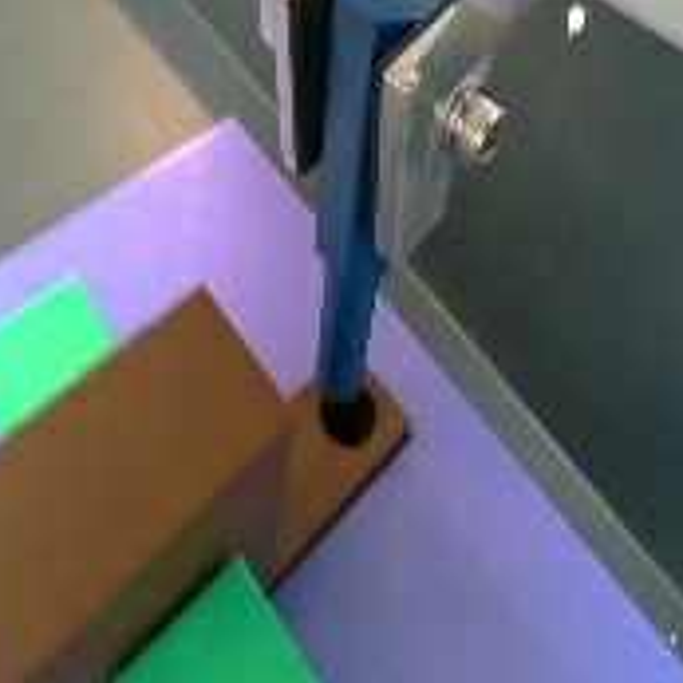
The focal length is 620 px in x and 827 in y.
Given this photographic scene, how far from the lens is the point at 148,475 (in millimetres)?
108

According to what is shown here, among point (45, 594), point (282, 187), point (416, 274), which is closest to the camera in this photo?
point (45, 594)

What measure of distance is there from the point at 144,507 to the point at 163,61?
0.972 ft

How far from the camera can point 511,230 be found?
276mm

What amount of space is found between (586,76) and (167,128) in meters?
0.212

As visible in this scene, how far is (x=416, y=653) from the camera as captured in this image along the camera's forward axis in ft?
0.596

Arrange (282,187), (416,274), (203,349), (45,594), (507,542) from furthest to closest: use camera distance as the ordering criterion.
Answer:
1. (416,274)
2. (282,187)
3. (507,542)
4. (203,349)
5. (45,594)

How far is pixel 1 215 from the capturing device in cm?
28.9

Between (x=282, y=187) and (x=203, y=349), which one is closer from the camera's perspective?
(x=203, y=349)

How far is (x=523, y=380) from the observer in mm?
289

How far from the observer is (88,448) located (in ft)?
0.354

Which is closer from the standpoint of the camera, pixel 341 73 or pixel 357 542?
pixel 341 73

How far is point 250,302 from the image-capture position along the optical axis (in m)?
0.225

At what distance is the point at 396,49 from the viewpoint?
12.0 centimetres

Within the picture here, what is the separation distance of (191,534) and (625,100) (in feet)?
0.668

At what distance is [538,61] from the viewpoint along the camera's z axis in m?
0.249

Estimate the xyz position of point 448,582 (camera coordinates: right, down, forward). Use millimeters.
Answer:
(33, 55, 192)

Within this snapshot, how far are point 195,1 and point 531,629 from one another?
32.8cm

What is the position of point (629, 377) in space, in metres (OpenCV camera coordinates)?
(0.119, 0.011, 0.256)

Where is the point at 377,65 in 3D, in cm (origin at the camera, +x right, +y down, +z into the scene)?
(0.7, -4.2, 12.3)

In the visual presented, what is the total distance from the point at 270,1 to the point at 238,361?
56 mm

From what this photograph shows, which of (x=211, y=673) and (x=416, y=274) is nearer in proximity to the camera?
(x=211, y=673)

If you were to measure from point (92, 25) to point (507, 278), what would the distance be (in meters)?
0.265
